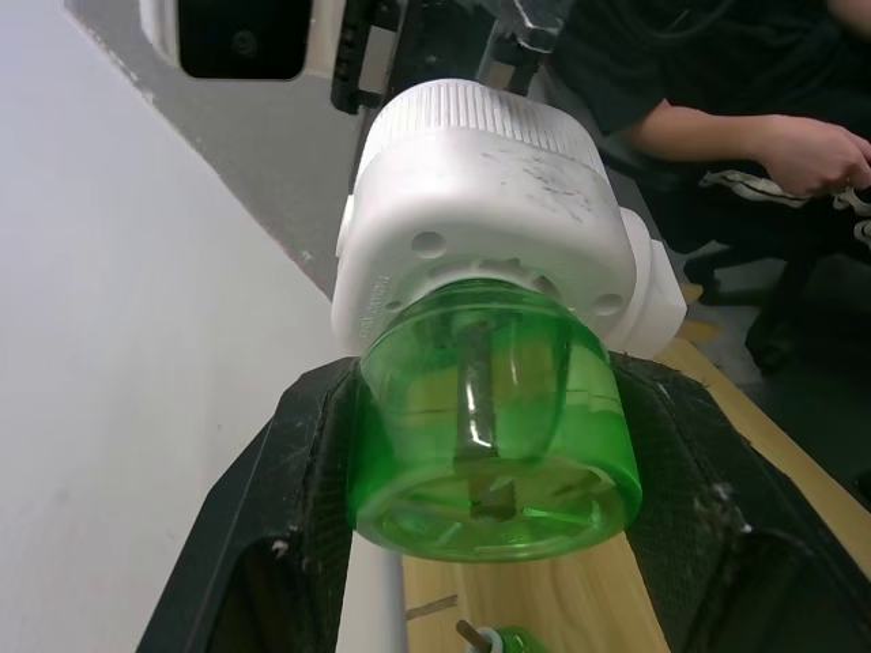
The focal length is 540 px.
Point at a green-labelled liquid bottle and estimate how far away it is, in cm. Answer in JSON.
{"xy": [491, 449], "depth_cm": 6.6}
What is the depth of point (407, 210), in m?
0.086
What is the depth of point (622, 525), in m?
0.079
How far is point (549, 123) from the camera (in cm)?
10.4
